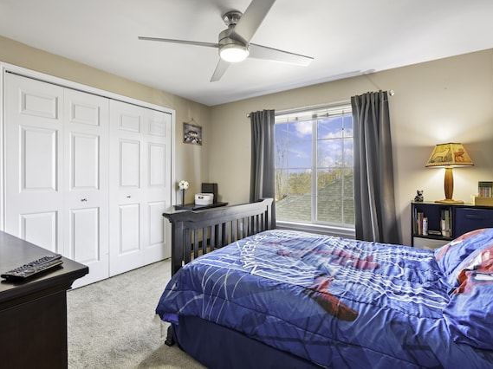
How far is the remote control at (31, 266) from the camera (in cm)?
97.6
